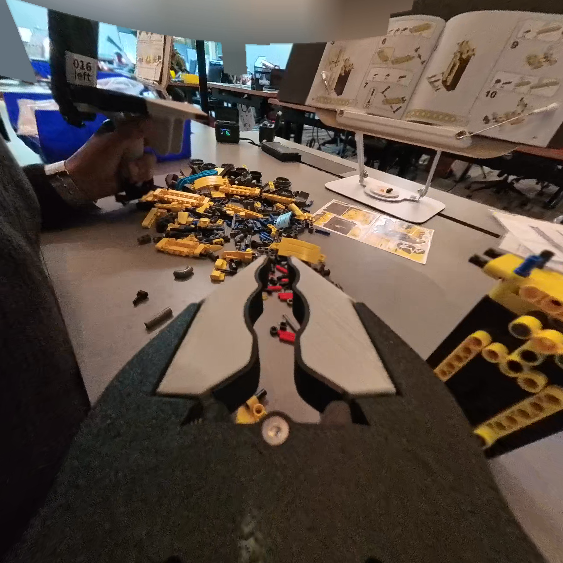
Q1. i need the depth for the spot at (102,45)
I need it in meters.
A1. 4.03m

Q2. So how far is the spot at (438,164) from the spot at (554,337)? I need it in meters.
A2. 4.41m

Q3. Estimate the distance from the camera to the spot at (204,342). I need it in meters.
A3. 0.08m

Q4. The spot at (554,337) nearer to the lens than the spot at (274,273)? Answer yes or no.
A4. yes

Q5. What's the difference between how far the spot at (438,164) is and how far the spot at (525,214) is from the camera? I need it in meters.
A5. 0.84m

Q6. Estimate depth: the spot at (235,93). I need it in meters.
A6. 2.68m

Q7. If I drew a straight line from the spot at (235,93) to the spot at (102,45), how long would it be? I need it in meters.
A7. 3.44m

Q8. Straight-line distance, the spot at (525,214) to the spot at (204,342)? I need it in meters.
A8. 3.84m

